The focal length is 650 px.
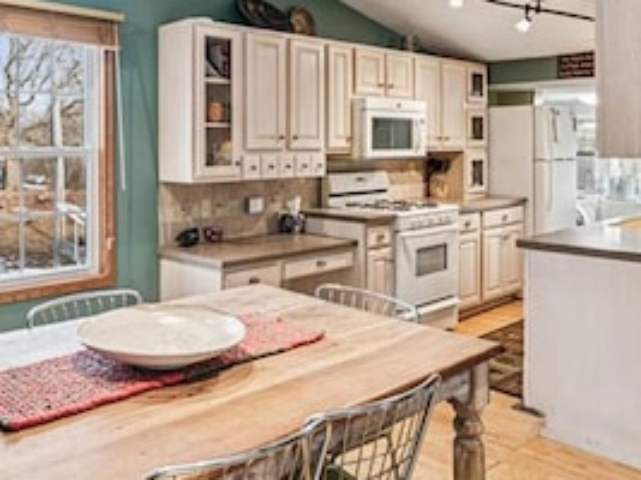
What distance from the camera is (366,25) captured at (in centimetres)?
541

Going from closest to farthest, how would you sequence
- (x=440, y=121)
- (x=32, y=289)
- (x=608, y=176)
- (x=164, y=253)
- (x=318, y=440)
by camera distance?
1. (x=318, y=440)
2. (x=32, y=289)
3. (x=164, y=253)
4. (x=440, y=121)
5. (x=608, y=176)

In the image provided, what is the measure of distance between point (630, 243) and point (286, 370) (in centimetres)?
231

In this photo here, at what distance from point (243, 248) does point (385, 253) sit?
1096 mm

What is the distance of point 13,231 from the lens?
318 centimetres

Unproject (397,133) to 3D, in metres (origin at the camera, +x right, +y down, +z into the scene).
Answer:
(0.54, -0.84, 5.20)

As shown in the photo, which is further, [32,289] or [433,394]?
[32,289]

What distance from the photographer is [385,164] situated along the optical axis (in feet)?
19.0

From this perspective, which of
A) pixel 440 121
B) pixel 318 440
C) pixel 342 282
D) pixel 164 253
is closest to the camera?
pixel 318 440

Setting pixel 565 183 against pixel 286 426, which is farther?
pixel 565 183

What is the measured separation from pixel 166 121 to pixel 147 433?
8.56ft

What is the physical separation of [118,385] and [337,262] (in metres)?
2.81

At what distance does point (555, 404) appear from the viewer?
3.54 m

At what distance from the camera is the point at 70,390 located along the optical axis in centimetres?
158

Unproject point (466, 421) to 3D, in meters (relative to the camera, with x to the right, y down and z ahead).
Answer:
(0.40, 0.52, 2.15)

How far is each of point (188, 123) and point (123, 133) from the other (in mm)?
381

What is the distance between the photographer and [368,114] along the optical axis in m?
4.82

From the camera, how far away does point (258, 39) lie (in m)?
3.95

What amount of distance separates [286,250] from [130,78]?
1389mm

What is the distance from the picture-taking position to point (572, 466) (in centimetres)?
328

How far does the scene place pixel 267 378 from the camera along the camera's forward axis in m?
1.79

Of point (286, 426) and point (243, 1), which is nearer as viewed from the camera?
point (286, 426)

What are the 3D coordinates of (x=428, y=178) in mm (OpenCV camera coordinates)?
(919, -594, 6317)
